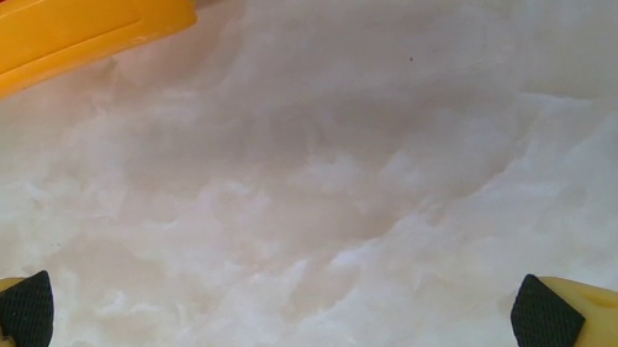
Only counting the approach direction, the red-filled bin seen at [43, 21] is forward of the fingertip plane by 7.9 cm.
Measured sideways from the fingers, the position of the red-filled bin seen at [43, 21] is 7.3 cm left.
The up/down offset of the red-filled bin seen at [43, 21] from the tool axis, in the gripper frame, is 3.5 cm up.
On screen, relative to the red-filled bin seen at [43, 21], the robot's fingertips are lower.
